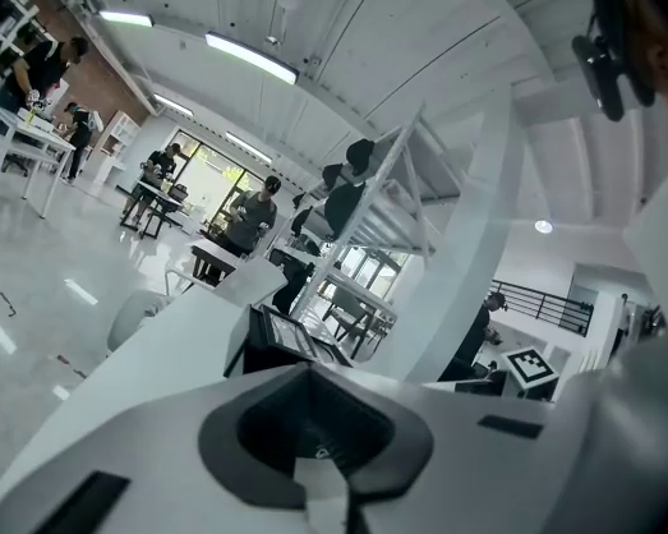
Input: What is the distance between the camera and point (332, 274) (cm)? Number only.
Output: 77.0
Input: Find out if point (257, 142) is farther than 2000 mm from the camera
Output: Yes.
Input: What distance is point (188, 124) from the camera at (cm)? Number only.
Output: 310.6
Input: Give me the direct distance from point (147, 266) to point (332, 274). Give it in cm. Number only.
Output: 217.1
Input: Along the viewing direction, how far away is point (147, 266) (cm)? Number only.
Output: 153.3
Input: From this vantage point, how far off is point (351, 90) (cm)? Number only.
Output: 169.8
